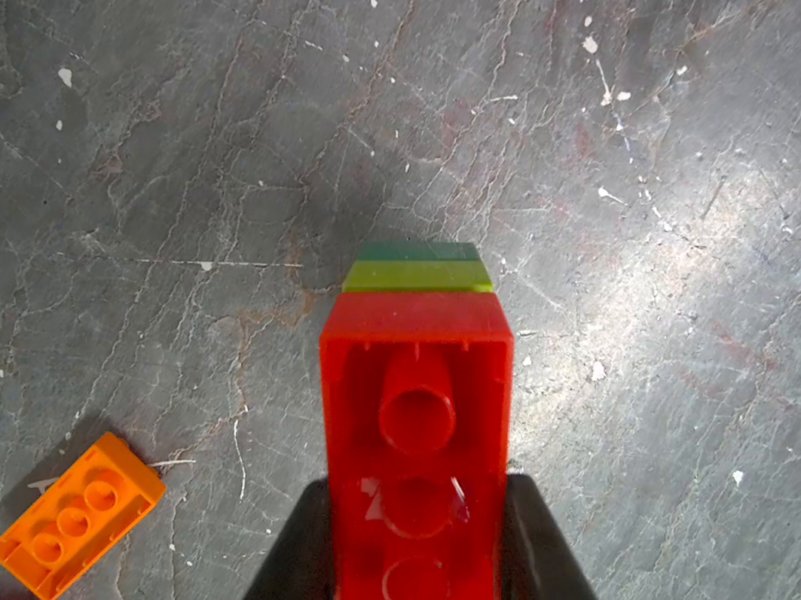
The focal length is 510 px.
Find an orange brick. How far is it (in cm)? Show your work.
Pixel: (105, 490)
Opposite edges: (19, 580), (140, 459)
Span in pixels = √((140 - 19)² + (580 - 459)²) = 171 px
Real span ≈ 6.8 cm
Distance = focal length · real span / span in pixels = 510 · 6.8 / 171 = 20.3 cm
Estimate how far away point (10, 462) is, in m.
0.204
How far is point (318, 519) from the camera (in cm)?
8.3
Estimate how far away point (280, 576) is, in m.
0.074
